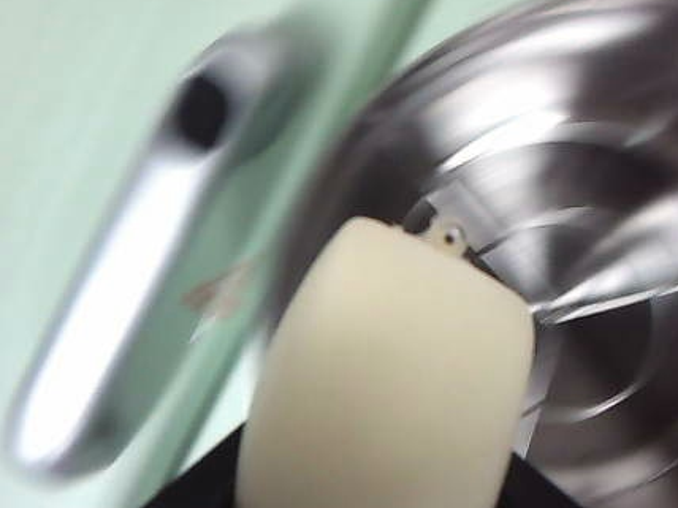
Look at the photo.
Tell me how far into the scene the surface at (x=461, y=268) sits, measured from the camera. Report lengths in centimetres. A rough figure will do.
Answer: about 10 cm
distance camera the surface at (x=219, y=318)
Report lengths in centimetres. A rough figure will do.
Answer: about 23 cm
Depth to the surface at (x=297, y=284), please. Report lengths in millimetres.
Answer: about 180 mm
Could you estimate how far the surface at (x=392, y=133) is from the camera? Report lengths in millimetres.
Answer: about 164 mm
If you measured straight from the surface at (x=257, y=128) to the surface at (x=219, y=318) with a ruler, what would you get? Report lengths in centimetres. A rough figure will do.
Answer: about 7 cm
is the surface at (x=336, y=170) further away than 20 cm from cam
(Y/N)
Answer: N
